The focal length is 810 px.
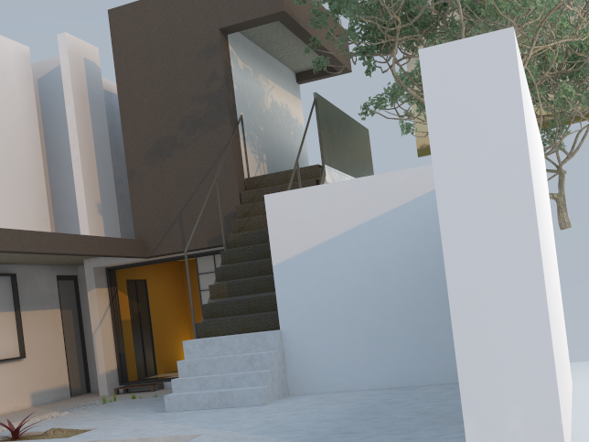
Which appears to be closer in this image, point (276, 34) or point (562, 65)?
point (276, 34)

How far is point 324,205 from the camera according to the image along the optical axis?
29.0 feet

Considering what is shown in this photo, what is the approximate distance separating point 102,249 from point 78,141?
2.70m

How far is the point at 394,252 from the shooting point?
28.1 ft

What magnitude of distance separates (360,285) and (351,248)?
1.35ft

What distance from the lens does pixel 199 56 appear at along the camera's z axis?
11.8 metres

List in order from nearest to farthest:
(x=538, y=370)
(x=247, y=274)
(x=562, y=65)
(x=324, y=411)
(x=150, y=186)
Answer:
(x=538, y=370), (x=324, y=411), (x=247, y=274), (x=150, y=186), (x=562, y=65)

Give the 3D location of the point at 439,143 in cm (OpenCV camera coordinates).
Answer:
(77, -41, 446)

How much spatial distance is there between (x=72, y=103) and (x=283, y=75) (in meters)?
3.71

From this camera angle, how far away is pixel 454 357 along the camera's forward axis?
8.31 metres

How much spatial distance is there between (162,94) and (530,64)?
7.25 m

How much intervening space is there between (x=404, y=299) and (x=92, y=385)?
22.8ft

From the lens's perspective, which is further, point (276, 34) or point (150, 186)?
point (276, 34)

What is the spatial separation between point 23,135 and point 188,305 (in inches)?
182

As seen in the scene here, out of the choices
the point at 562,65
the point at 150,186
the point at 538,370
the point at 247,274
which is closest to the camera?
the point at 538,370

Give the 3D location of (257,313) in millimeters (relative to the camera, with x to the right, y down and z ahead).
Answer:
(-434, 1086, 9467)

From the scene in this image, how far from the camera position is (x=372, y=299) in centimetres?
862

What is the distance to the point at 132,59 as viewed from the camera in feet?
40.0

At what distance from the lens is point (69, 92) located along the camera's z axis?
12873mm

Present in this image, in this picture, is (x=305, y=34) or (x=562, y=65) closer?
(x=305, y=34)

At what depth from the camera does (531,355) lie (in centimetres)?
424

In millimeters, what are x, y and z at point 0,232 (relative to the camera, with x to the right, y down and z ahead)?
(-3276, 121, 8816)

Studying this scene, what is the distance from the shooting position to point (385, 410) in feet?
22.3
